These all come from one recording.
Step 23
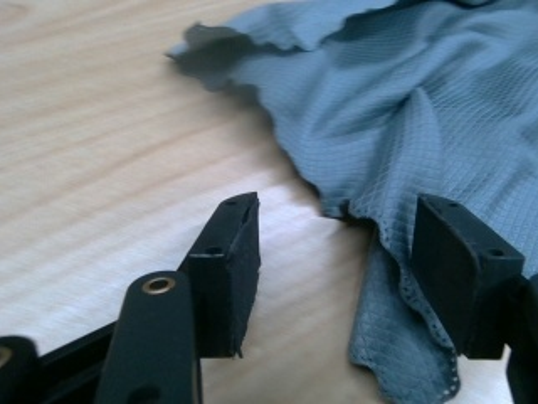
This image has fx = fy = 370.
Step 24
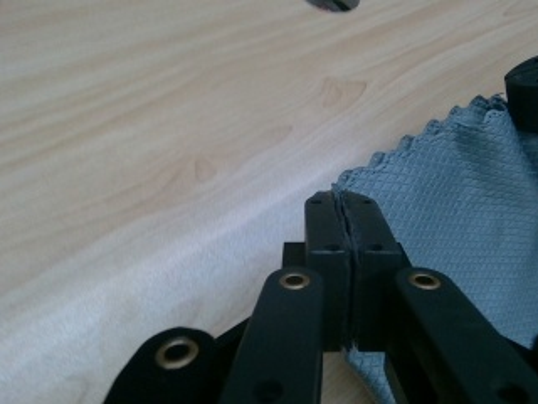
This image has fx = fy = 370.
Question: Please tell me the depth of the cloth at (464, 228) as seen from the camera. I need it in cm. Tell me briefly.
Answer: Looks like 16.4 cm.

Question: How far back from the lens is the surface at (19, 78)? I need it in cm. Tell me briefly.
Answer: 21.6 cm from the camera.

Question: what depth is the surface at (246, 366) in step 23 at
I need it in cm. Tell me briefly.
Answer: Looks like 9.5 cm.

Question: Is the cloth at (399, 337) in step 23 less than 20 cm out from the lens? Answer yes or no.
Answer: Yes.

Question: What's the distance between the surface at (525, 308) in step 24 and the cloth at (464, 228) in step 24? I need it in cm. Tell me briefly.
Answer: Around 5.2 cm.

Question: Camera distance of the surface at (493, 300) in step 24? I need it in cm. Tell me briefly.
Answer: 16.5 cm.

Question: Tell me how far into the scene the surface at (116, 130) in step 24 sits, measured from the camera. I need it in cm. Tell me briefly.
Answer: Looks like 20.5 cm.

